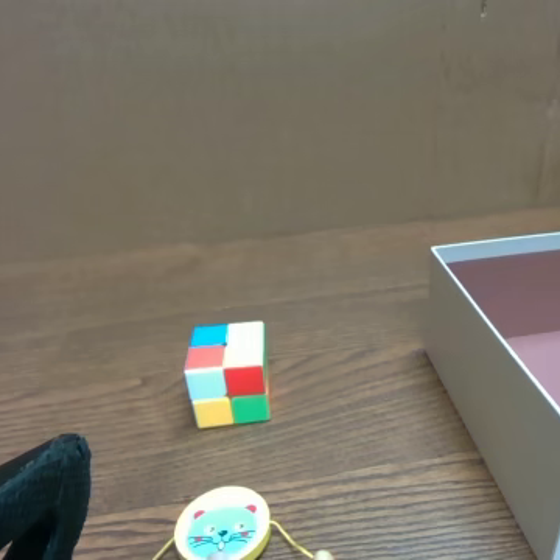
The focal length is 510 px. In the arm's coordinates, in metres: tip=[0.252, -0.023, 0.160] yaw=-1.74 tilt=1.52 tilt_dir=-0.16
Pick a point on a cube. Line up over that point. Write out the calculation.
Cube: pixel (224, 357)
Spot straight below the gripper: below the picture
Error right in the picture ≈ -0.077 m
Error up in the picture ≈ 0.194 m
Picture right, in the arm's axes = (cos(yaw), sin(yaw)) = (cos(-1.74), sin(-1.74)) = (-0.168, -0.986)
Picture up, in the arm's axes = (-sin(yaw), cos(yaw)) = (0.986, -0.168)
Move = error right × picture right + error up × picture up = -0.077 × (-0.168, -0.986) + 0.194 × (0.986, -0.168) = (0.204, 0.043) m
New position = tip + move = (0.252, -0.023) + (0.204, 0.043) = (0.456, 0.020) m
Length of the move = √(0.204² + 0.043²) = 0.208 m
Lined up before the move (within 0.02 m)? 0.208 ≥ 0.02, so no
